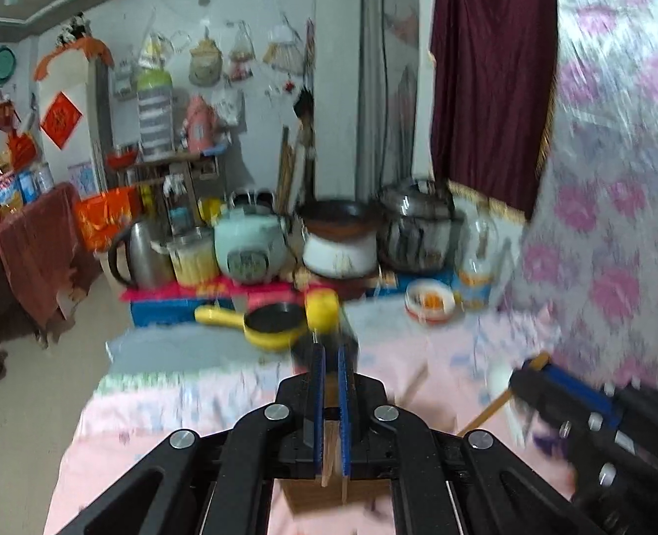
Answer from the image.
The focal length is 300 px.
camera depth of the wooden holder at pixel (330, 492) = 28.2 cm
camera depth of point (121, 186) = 176.8 cm
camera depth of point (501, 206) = 75.8 cm
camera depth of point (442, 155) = 93.5 cm
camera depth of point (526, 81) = 48.5 cm
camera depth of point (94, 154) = 156.7 cm
